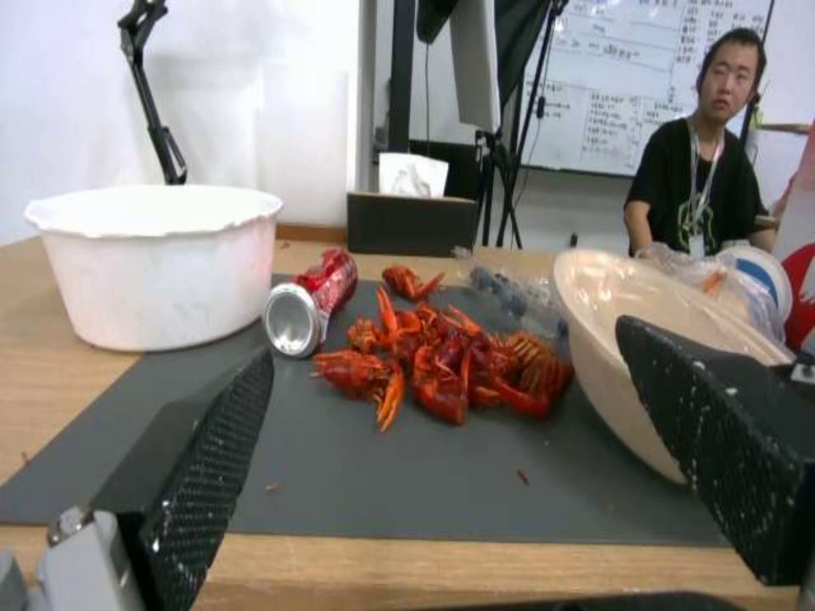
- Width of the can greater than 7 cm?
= no
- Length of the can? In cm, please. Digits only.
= 12.5
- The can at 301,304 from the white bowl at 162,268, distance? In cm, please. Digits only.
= 11.8
